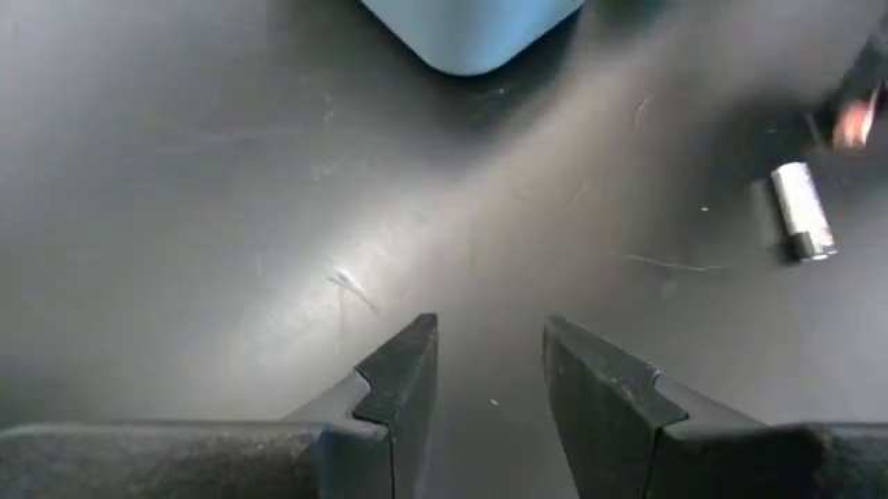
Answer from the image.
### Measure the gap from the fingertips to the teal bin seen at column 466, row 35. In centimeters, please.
14.9 centimeters.

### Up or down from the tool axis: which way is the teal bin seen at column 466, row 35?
Up.

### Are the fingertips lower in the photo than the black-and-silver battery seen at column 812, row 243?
Yes.

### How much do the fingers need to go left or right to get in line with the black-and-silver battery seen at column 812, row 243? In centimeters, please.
Right 17.0 centimeters.

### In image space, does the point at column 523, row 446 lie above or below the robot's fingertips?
Below.

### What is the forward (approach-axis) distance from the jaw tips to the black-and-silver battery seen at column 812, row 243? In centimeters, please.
11.3 centimeters.

